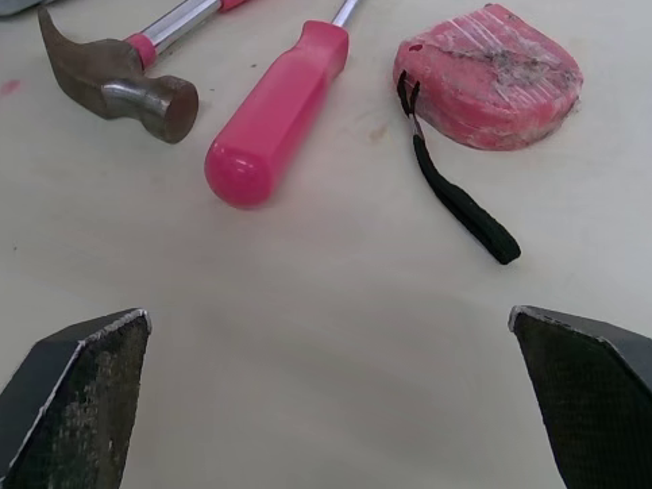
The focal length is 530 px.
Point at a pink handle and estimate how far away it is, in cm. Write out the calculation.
Location: (250, 156)
Endpoints: (251, 93), (308, 130)
Size in pixels = sqrt((308 - 251)^2 + (130 - 93)^2) = 68 px
Physical size ≈ 2.1 cm
Distance from the camera = focal length * physical size / size in pixels = 530 * 2.1 / 68 = 16.4 cm
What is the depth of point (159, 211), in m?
0.16
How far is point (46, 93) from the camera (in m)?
0.19
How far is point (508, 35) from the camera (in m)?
0.20
